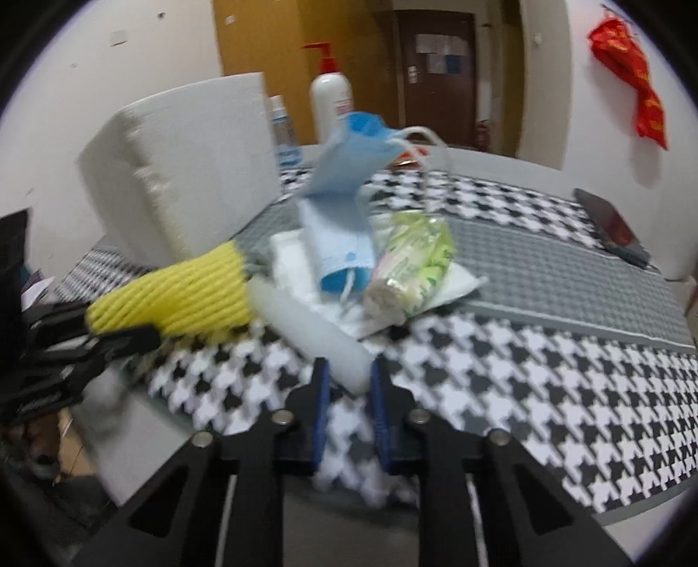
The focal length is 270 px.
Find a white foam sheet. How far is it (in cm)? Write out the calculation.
Location: (314, 328)
Edges: (297, 349), (323, 317)
Span in pixels = √((323 − 297)² + (349 − 317)²) = 41 px
True span ≈ 2.1 cm
Depth = focal length × true span ÷ span in pixels = 270 × 2.1 ÷ 41 = 13.8 cm
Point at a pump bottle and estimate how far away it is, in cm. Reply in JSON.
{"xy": [333, 95], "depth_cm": 27.5}
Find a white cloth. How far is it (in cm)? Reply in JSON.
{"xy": [454, 284], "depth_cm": 15.3}
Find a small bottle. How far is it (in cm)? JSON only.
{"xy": [282, 127], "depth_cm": 35.8}
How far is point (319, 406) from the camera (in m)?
0.086
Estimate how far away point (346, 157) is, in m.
0.142
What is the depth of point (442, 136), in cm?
303.1
